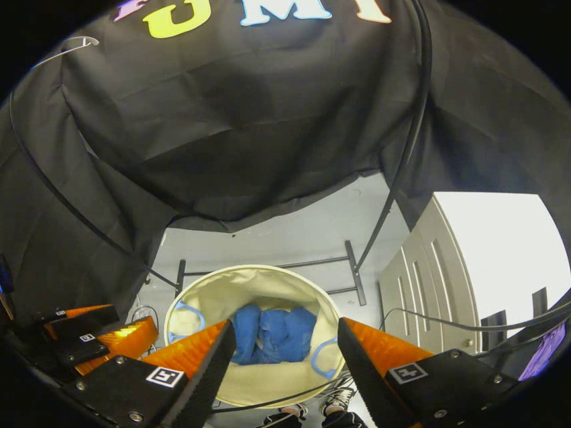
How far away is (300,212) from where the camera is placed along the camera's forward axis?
1213 millimetres

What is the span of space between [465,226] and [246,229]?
1054mm

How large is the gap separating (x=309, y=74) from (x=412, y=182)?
0.839 meters

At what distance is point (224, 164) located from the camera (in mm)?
959

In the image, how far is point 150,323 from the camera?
0.685ft

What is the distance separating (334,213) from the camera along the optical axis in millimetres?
1166

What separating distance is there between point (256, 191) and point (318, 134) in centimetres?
46.4

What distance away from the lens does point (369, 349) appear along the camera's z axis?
0.288ft

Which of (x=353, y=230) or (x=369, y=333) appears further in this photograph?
(x=353, y=230)

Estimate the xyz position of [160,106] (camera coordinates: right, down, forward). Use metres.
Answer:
(-0.497, -0.504, 0.655)

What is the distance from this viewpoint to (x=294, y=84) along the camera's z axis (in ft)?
2.372

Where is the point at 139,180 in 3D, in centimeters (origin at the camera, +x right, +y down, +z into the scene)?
(-72.7, -20.6, 88.2)

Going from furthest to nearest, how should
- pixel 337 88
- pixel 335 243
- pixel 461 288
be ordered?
pixel 335 243, pixel 337 88, pixel 461 288

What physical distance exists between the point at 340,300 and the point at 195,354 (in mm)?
845

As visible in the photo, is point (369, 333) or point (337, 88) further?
point (337, 88)

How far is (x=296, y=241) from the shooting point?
1.078 metres

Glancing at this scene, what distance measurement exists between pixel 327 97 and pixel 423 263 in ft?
2.653

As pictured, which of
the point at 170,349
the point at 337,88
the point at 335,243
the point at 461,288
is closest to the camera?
the point at 170,349

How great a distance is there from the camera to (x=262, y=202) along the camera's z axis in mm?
1207

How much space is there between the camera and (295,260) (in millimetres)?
1002

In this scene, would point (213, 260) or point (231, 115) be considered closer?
point (231, 115)

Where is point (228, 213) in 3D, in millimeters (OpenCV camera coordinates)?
(-326, -5, 1198)

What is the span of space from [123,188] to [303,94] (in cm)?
98.0
